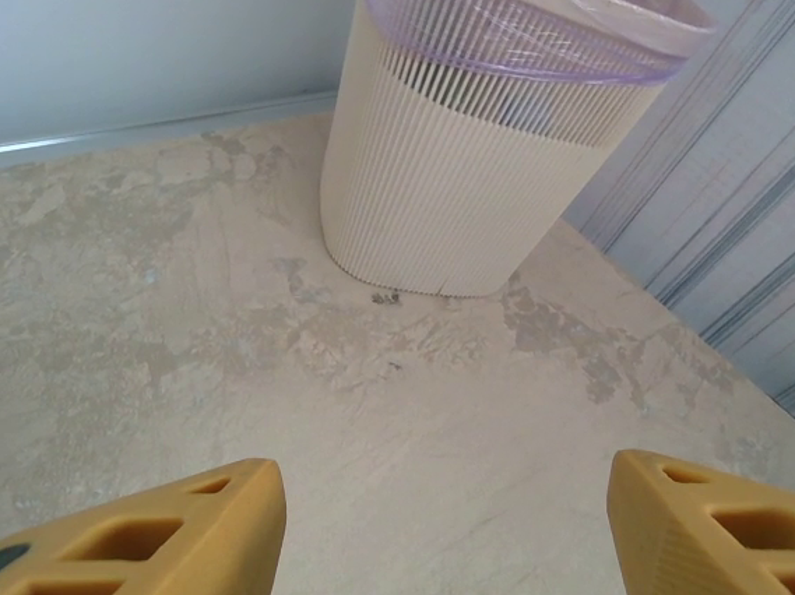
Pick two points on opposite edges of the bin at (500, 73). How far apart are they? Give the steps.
True span: about 22.1 cm
Edge pixels: (341, 83), (621, 140)
Span in the image = sqrt((621 - 341)^2 + (140 - 83)^2) = 286 px
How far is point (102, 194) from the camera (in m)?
0.463
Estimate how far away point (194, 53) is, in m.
0.608
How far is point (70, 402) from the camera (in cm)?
34.3
